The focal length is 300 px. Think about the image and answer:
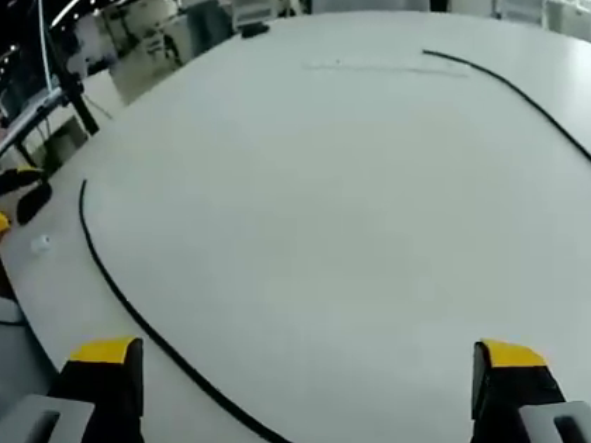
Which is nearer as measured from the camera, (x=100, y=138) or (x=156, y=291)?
(x=156, y=291)

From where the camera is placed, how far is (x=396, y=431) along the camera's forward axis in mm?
127

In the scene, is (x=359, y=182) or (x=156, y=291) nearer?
(x=156, y=291)

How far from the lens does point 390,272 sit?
0.197m

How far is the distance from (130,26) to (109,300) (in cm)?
587.5

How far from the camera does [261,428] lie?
0.469 feet

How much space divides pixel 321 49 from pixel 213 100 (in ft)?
0.875

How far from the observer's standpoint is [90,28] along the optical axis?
138.77 inches

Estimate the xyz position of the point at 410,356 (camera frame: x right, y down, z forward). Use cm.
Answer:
(6.7, 8.1, 15.4)

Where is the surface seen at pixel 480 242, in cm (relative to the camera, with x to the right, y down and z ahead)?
(13.7, 1.8, 19.1)

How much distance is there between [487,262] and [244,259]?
7.27 inches

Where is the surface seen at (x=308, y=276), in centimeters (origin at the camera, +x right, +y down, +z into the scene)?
(1.0, 3.9, 21.0)

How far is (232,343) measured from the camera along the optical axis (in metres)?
0.186

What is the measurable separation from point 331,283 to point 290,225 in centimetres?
6.6

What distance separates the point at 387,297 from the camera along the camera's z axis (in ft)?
0.606

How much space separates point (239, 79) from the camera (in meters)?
0.537

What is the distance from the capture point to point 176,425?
15.0 centimetres

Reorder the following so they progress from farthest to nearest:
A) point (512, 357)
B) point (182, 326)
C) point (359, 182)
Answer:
point (359, 182) → point (182, 326) → point (512, 357)

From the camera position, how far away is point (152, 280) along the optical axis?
0.239m

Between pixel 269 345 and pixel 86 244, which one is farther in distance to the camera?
pixel 86 244

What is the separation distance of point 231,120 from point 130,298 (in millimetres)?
287

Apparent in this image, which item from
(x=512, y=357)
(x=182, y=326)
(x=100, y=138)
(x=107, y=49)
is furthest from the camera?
(x=107, y=49)

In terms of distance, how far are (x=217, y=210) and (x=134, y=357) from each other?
0.205 metres
